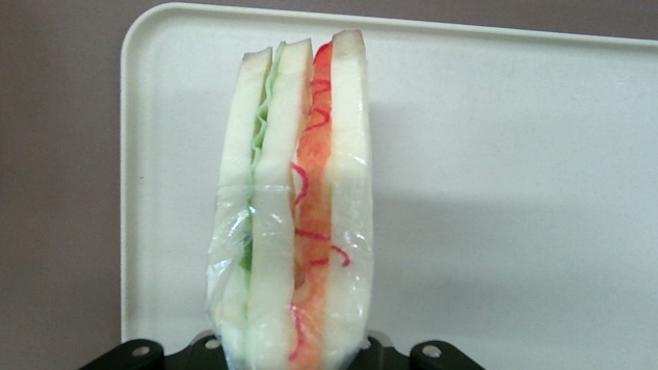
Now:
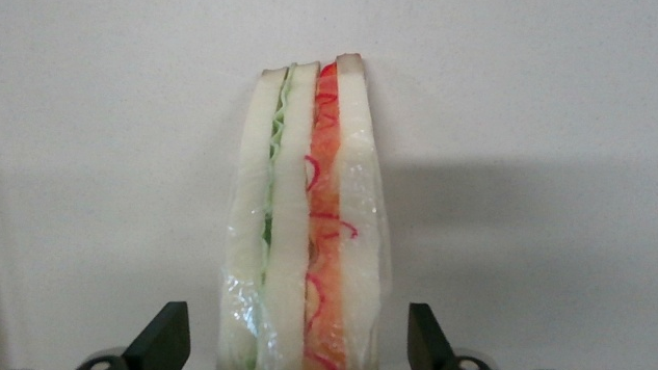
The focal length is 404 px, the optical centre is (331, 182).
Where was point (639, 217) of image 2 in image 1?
[644, 262]
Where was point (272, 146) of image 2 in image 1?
moved
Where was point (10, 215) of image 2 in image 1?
[163, 219]
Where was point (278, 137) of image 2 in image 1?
moved
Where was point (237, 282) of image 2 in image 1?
moved
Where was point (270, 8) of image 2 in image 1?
[398, 85]
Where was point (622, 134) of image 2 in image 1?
[637, 201]
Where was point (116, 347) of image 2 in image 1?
hidden
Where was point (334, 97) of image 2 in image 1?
moved
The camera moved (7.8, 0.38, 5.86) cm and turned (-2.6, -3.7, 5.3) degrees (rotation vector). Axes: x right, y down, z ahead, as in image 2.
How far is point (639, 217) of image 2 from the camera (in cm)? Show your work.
Same point in image 1: (644, 262)
Lens distortion: small
Without the rotation = (644, 262) rotated by (2.6, 3.7, -5.3) degrees = (691, 215)
Parallax in x = 691 - 639 = 52 px
Pixels from centre = 691 - 331 = 360 px
Depth = (focal length × move right - pixels from centre × move ahead) / parallax = (404 × 7.8 - 360 × 5.86) / 52 = (3151.2 - 2109.6) / 52 = 1041.6 / 52 = 20.0 cm
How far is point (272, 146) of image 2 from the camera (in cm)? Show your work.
Same point in image 1: it moved, so can't triangulate
Depth by eye ≈ 14.6 cm
